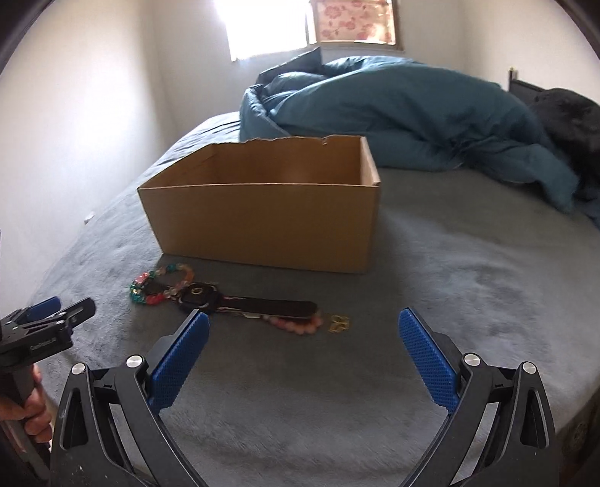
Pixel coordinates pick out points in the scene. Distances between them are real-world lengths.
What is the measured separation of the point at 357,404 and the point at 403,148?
52.6 centimetres

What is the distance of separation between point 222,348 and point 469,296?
0.26 meters

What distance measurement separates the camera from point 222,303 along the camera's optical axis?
0.23 m

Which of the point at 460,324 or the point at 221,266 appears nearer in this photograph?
the point at 460,324

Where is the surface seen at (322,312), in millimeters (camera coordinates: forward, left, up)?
(219, -22, -67)

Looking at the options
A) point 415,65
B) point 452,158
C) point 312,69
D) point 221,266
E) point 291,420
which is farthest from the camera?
point 312,69

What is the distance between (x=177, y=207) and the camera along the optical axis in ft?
0.80

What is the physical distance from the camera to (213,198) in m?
0.23

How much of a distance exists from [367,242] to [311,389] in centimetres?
14.5

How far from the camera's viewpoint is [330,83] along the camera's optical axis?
458 mm

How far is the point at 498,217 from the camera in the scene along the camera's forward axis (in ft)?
1.07

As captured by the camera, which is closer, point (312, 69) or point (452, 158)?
point (452, 158)

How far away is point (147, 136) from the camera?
141.0 cm

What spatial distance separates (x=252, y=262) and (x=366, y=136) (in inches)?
15.81

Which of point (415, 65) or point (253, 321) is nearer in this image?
point (253, 321)

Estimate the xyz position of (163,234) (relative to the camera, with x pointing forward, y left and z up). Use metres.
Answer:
(0.280, 0.186, 0.013)

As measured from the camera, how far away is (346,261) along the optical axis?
0.800 ft

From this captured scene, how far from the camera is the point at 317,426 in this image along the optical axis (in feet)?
0.43

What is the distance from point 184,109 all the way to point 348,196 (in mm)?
2148

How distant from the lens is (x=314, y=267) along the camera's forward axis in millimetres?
258

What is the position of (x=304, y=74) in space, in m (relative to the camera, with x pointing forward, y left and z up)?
(0.629, -0.013, 0.557)

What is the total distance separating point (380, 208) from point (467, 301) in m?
0.21

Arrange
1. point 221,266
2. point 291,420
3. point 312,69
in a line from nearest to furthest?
1. point 291,420
2. point 221,266
3. point 312,69
